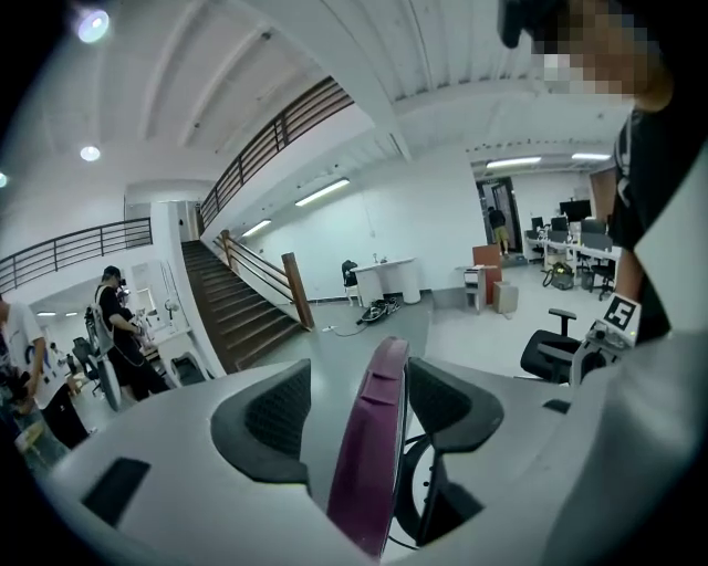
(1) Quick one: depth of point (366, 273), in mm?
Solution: Maybe 2855 millimetres.
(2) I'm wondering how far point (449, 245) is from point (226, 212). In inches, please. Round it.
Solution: About 179 inches apart.
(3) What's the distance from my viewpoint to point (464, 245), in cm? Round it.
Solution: Estimated at 249 centimetres.
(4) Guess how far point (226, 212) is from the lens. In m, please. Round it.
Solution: Somewhere near 2.94 metres.
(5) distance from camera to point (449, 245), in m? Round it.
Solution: The depth is 2.58 metres.
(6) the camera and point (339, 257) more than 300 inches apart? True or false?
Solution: False.
